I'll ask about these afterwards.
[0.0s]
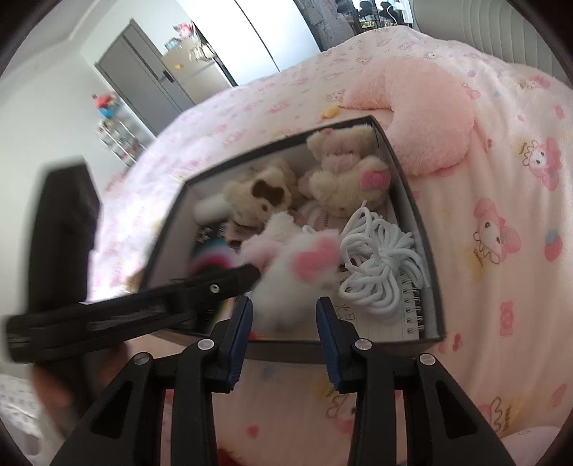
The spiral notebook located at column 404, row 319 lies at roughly 0.14 m from the camera.
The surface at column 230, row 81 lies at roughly 1.53 m from the camera.
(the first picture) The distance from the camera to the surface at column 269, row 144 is 0.27 m.
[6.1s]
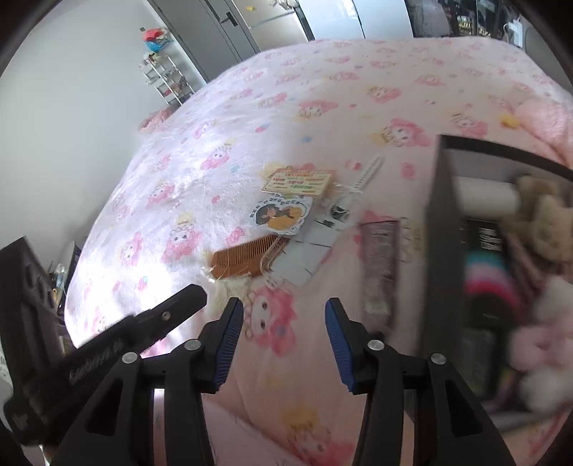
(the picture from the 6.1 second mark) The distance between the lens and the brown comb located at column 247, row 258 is 0.28 m.
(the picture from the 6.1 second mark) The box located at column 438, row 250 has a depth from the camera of 0.16 m.
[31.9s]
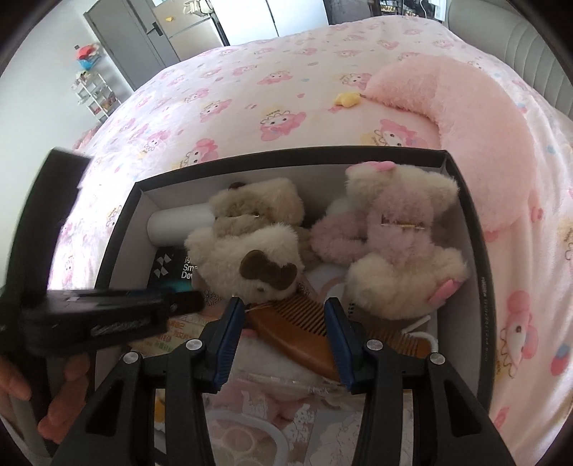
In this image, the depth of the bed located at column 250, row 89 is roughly 0.41 m.
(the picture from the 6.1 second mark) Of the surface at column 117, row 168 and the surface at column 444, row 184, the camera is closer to the surface at column 444, row 184.
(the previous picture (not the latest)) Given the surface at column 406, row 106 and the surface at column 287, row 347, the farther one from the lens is the surface at column 406, row 106.
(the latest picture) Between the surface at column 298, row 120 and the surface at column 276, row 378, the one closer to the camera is the surface at column 276, row 378.
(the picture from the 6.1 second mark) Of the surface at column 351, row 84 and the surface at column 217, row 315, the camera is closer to the surface at column 217, row 315.
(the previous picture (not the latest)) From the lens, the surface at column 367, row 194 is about 0.27 m away.
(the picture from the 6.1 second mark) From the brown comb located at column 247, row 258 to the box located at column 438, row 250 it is 0.22 m.
